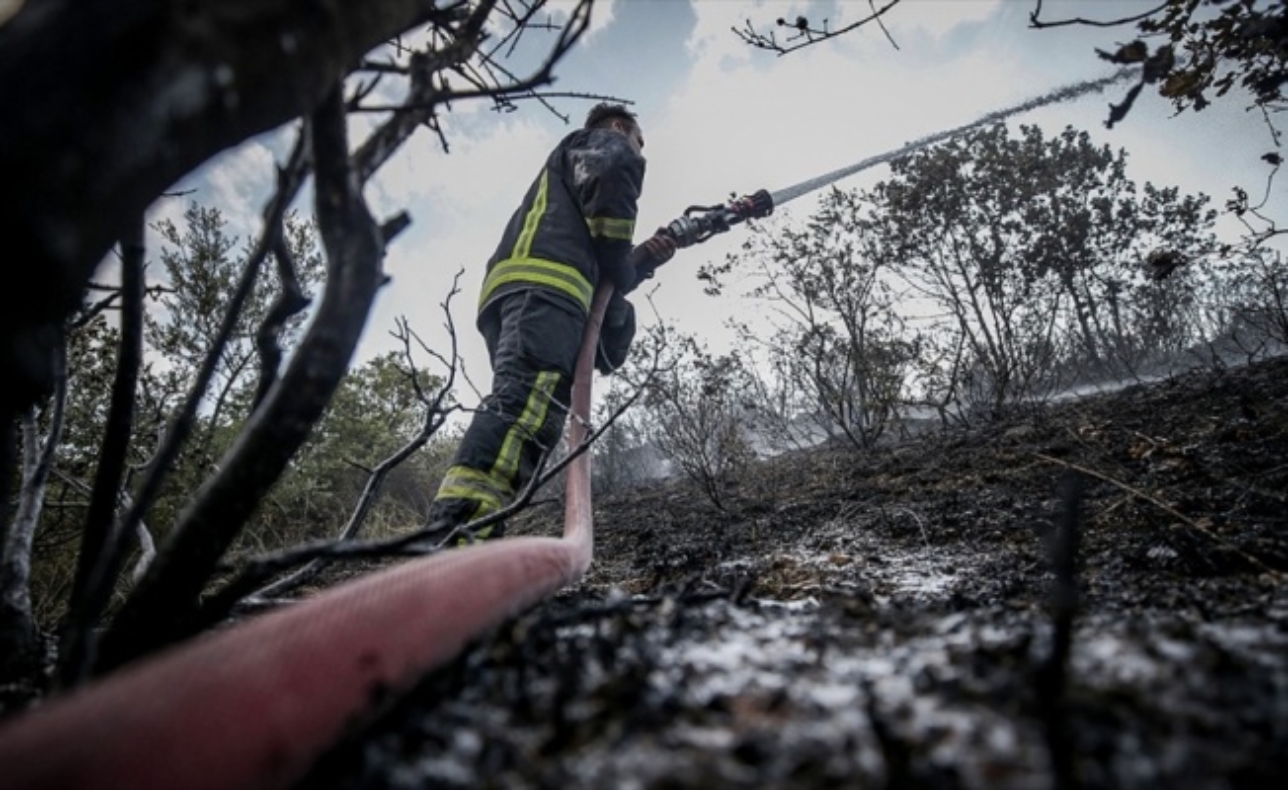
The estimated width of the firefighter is 0.58 m.
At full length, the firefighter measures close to 1.69 m.
